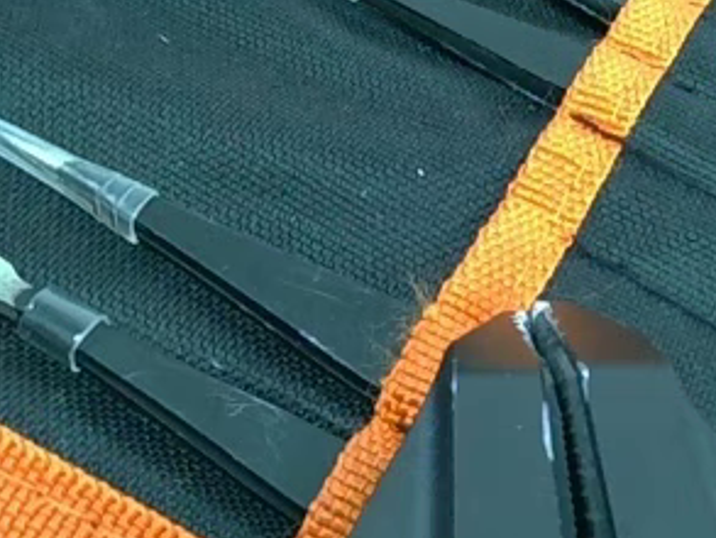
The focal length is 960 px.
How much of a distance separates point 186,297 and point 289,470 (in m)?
0.024

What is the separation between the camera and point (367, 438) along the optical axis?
10.0cm

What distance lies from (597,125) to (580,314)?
41mm

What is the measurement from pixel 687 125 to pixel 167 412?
7.3 centimetres

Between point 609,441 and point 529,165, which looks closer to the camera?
point 609,441

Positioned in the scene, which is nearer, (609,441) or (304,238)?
(609,441)

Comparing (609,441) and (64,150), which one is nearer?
(609,441)

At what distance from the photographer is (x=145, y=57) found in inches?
4.99

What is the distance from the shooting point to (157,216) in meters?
0.111

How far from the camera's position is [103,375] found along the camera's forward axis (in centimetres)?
10.2

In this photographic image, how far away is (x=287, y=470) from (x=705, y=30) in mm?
84

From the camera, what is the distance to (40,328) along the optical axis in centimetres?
10.5

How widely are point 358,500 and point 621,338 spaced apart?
3.1cm

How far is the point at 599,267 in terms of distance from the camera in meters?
0.112

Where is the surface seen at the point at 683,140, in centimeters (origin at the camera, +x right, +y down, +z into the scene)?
(4.2, -1.6, 12.1)

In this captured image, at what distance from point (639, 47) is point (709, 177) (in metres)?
0.022

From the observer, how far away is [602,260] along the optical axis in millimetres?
113

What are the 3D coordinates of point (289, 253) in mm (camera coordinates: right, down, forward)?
(-7, -2, 110)

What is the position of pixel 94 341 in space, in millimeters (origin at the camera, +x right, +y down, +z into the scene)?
(-27, 8, 103)

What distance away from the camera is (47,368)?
4.14 inches

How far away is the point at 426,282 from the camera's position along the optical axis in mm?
111
